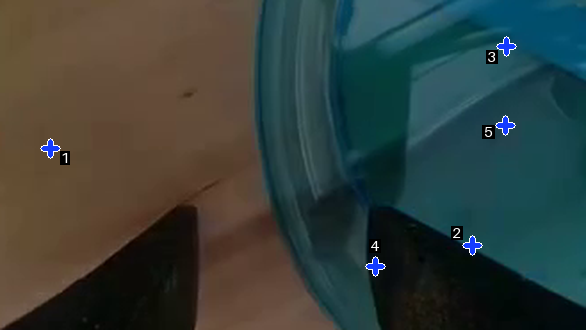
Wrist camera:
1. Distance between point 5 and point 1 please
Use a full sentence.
Point 5 and point 1 sit about 3.4 inches from each other.
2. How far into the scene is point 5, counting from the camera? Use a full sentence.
Relative to the camera, point 5 sits at a depth of 4.7 inches.
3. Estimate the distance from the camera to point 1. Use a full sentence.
The distance between the camera and point 1 comes out to 3.8 inches.
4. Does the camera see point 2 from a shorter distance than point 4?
No
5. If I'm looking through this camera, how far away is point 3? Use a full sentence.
The depth of point 3 is 4.5 inches.
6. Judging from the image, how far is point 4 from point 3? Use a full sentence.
Going straight from point 4 to point 3 covers 2.0 inches.
